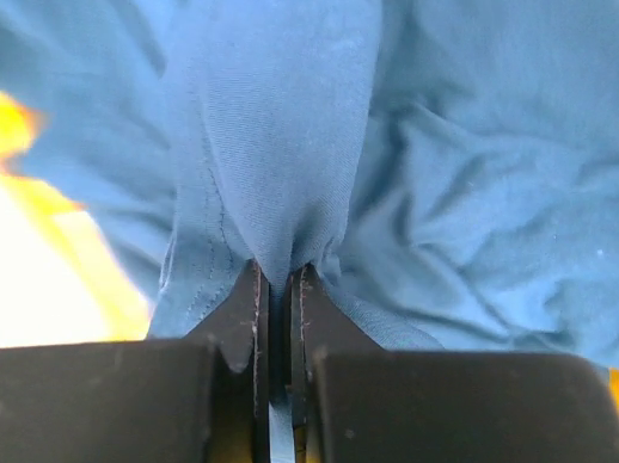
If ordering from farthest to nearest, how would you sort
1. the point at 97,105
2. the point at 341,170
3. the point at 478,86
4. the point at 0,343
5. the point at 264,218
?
the point at 0,343 → the point at 97,105 → the point at 478,86 → the point at 341,170 → the point at 264,218

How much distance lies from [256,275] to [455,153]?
0.368 feet

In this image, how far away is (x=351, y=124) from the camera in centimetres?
16.3

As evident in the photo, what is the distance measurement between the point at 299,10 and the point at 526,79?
94 millimetres

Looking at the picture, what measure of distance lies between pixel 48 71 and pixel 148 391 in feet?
0.81

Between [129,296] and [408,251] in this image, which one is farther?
[129,296]

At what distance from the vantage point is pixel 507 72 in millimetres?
187

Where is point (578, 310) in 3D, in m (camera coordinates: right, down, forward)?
(0.116, 0.034, 0.206)

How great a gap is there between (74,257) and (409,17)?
8.13 inches

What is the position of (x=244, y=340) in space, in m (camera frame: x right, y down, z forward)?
(-0.011, 0.019, 0.082)

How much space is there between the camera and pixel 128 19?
215 mm

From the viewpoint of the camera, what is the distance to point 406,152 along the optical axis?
0.20 m

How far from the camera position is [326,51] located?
6.64 inches

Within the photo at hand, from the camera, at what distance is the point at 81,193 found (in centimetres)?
22.8

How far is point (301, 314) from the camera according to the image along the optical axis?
0.314ft

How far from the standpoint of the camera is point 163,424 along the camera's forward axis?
37mm

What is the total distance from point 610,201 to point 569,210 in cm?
1.7

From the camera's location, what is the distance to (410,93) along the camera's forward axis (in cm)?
19.7

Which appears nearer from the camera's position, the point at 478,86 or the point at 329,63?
the point at 329,63

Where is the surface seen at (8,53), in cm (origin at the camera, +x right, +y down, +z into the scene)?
(-15.4, -9.1, 22.8)

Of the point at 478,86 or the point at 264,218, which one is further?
the point at 478,86

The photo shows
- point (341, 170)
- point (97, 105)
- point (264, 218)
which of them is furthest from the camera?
point (97, 105)

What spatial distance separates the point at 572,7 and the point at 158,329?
198mm
